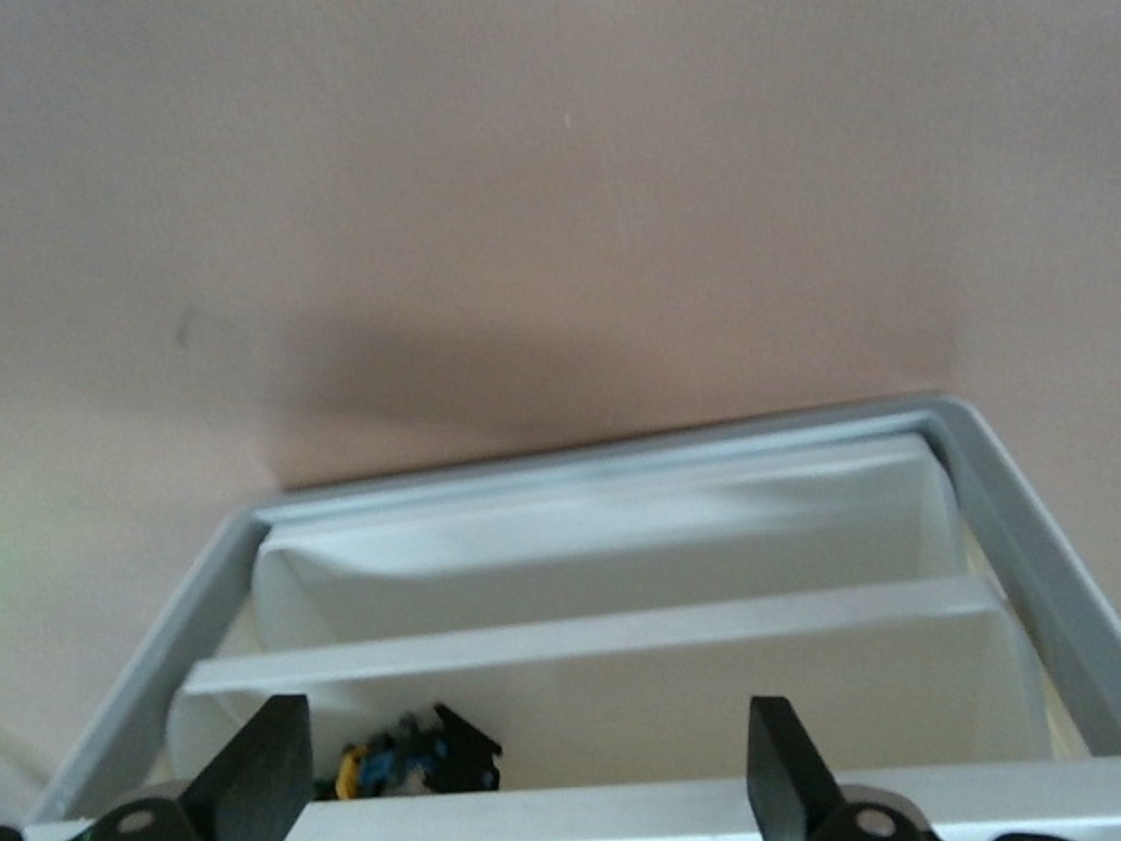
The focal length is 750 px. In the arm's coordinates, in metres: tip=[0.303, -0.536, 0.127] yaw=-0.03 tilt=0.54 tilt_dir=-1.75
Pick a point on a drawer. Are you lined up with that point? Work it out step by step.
Drawer: pixel (609, 632)
Where the gripper would land: (578, 410)
Error right in the image ≈ 0.016 m
Error up in the image ≈ -0.024 m
Image right, in the arm's axes = (cos(yaw), sin(yaw)) = (cos(-0.03), sin(-0.03)) = (1.000, -0.030)
Image up, in the arm's axes = (-sin(yaw), cos(yaw)) = (0.030, 1.000)
Move = error right × image right + error up × image up = 0.016 × (1.000, -0.030) + (-0.024) × (0.030, 1.000) = (0.015, -0.024) m
Target = tip + move = (0.303, -0.536) + (0.015, -0.024) = (0.318, -0.560) m
Distance to move = √(0.015² + (-0.024)²) = 0.028 m
Lined up (within 0.02 m)? 0.028 ≥ 0.02, so no
